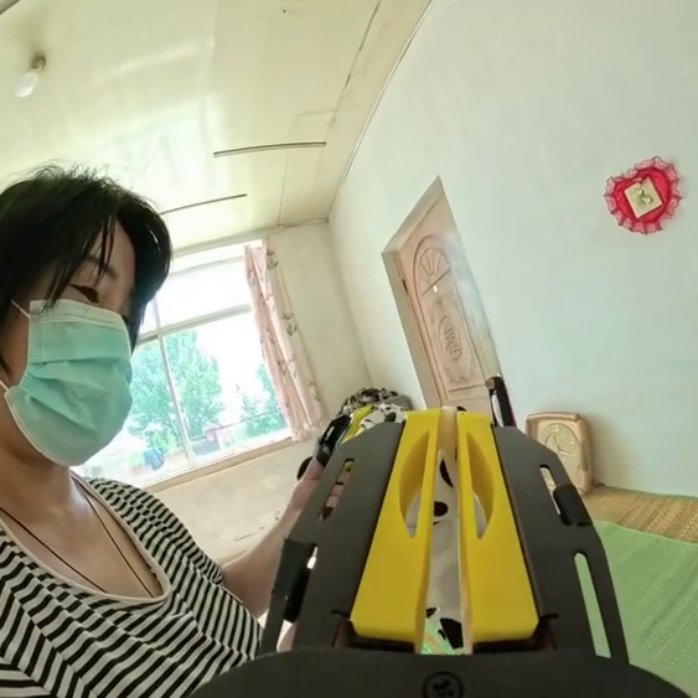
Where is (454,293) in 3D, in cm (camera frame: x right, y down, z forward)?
(56.6, -32.1, 186.4)

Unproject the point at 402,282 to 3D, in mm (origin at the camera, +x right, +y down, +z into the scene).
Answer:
(359, -475, 2437)

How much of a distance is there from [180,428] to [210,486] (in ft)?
1.969

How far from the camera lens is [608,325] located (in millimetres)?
921

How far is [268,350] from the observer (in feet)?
10.093

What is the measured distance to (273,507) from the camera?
2.825m

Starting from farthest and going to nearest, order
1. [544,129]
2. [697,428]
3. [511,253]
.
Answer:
1. [511,253]
2. [544,129]
3. [697,428]

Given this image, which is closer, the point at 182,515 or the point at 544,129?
the point at 544,129

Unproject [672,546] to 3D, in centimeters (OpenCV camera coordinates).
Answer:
(79.8, 47.3, 50.6)

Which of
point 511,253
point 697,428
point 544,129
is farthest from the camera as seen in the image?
point 511,253

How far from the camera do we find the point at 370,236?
2641 millimetres

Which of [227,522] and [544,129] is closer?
[544,129]

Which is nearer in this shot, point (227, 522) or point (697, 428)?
point (697, 428)

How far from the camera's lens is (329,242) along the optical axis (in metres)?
3.423

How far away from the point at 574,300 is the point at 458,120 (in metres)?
1.026

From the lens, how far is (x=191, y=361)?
3183 mm

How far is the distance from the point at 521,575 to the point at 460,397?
210.8cm

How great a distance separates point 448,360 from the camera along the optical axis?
2077mm

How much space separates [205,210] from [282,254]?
0.840 m

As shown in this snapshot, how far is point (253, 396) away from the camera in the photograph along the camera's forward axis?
3.191 meters

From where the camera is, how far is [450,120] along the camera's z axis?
1.477 m

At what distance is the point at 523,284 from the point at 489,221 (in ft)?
1.102

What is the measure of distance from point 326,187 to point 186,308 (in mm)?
1671
